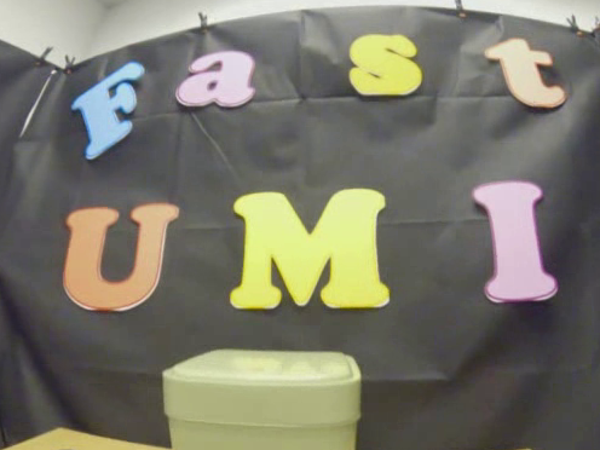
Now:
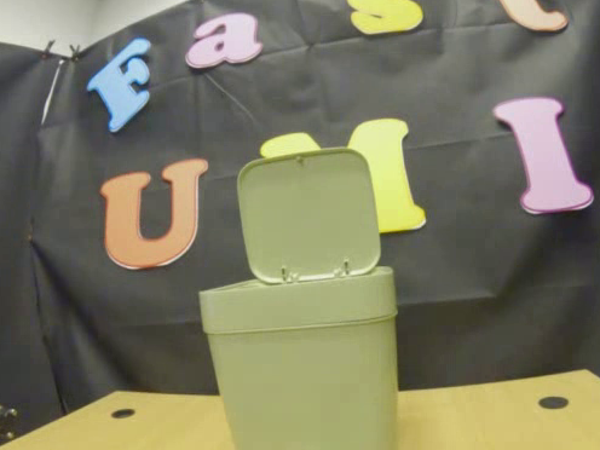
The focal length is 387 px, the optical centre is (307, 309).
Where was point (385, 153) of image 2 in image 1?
[357, 227]
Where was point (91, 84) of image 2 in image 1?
[76, 103]
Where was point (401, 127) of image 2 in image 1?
[378, 200]
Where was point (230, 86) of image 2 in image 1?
[214, 131]
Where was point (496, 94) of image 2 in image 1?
[479, 173]
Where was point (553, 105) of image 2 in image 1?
[533, 191]
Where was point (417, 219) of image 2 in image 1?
[381, 298]
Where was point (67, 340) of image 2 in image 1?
[13, 368]
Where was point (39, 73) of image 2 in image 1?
[29, 81]
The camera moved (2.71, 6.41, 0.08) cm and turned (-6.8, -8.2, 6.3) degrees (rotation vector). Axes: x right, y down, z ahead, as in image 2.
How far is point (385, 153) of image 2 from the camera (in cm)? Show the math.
Same point in image 1: (357, 227)
Lens distortion: too large to triangulate
Estimated depth ~ 78.2 cm
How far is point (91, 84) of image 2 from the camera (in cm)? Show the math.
Same point in image 1: (76, 103)
Lens distortion: too large to triangulate
Estimated depth ~ 91.4 cm
